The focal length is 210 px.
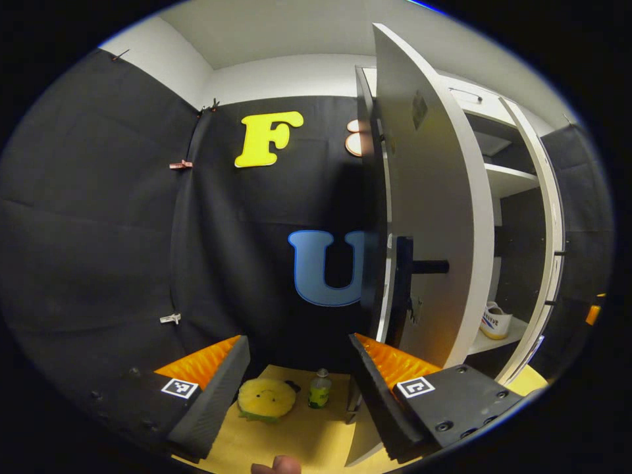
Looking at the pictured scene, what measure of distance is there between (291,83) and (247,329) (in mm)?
1364

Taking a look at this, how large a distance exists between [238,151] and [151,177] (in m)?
0.41

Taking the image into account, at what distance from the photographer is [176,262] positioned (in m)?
0.69

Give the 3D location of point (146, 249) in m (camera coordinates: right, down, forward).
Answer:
(-0.590, 0.048, 0.562)

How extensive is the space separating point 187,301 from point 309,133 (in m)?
0.94

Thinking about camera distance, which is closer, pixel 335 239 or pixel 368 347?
pixel 368 347

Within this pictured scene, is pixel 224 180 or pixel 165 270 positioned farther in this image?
pixel 224 180

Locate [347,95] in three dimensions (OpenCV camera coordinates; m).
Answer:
(0.172, -0.775, 0.799)

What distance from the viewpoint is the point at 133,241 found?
506 millimetres

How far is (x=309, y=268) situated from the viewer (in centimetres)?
78.9

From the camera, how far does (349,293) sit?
2.564 ft

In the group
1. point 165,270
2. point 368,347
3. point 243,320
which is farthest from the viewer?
point 243,320

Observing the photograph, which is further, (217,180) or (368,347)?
(217,180)

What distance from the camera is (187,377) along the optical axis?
0.07 m

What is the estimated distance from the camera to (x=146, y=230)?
568 millimetres

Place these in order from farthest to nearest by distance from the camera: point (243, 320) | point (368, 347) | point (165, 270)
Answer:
point (243, 320) → point (165, 270) → point (368, 347)

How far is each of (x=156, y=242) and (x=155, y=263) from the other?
0.285 feet

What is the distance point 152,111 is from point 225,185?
1.750 feet

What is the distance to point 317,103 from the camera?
805 millimetres

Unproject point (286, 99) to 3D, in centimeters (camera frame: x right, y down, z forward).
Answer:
(-12.4, -76.9, 81.8)

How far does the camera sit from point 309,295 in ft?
2.58

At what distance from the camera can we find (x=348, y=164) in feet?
2.61

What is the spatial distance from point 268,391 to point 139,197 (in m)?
0.86
